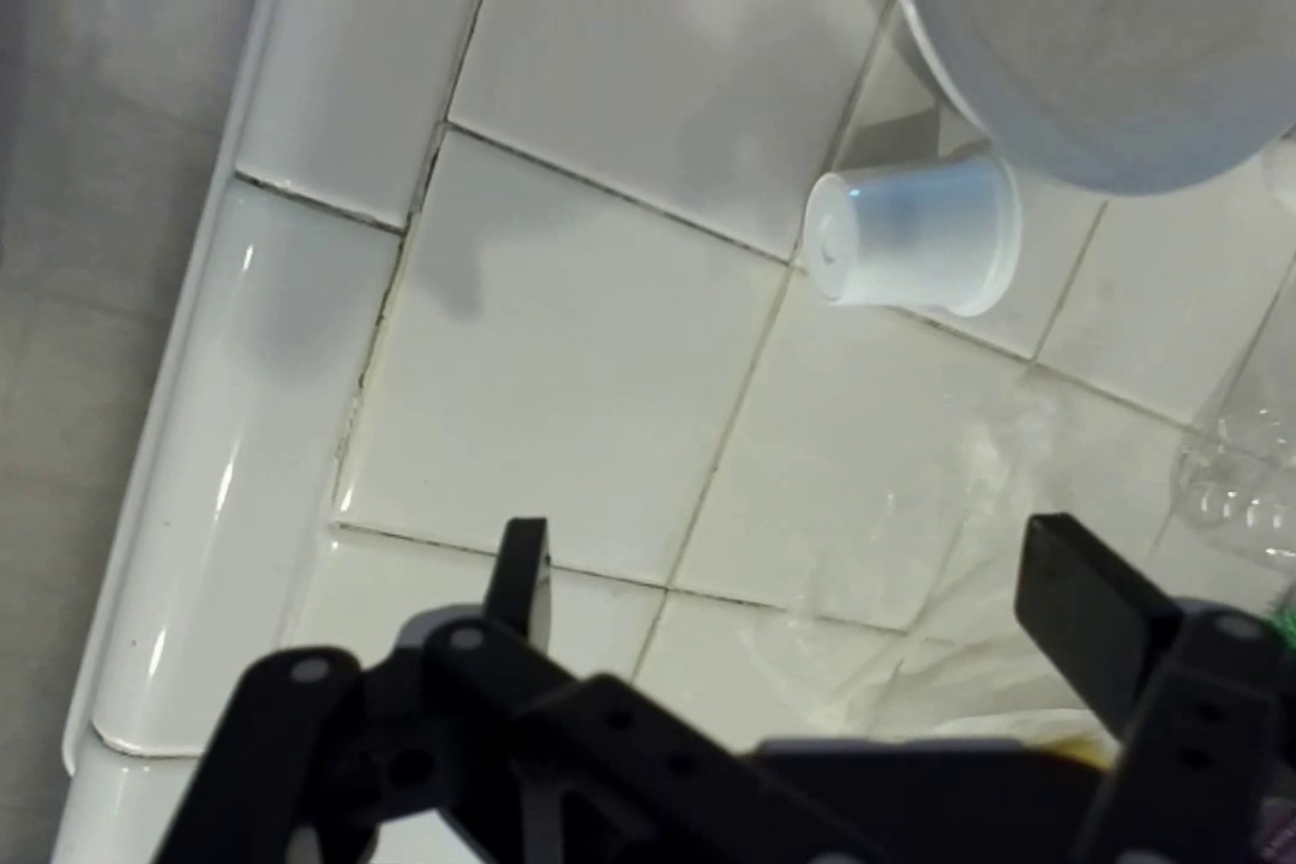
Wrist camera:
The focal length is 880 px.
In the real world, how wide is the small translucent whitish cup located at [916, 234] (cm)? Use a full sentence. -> The width across the small translucent whitish cup located at [916, 234] works out to 4.0 cm.
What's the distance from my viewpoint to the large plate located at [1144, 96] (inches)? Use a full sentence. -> From the viewpoint of this photo, the large plate located at [1144, 96] is 10.5 in away.
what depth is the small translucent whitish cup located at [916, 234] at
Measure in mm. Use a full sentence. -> Relative to the camera, the small translucent whitish cup located at [916, 234] sits at a depth of 237 mm.
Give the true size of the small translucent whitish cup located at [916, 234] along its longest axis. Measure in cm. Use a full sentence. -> Based on the photo, the length of the small translucent whitish cup located at [916, 234] is estimated at 5.9 cm.
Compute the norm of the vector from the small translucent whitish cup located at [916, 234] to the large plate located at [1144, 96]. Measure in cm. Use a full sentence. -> The distance separating the small translucent whitish cup located at [916, 234] and the large plate located at [1144, 96] is roughly 9.7 cm.
